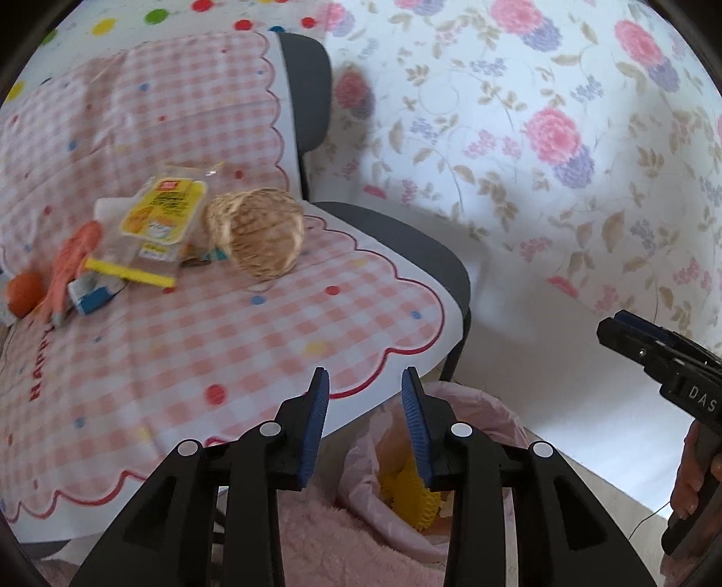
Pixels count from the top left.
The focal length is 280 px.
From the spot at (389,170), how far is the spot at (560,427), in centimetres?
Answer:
81.9 centimetres
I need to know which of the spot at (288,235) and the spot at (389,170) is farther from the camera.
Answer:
the spot at (389,170)
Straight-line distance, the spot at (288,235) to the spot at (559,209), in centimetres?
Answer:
46.8 centimetres
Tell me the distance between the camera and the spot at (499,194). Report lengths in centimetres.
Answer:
46.9 centimetres
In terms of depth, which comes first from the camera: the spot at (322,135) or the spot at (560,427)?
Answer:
the spot at (322,135)
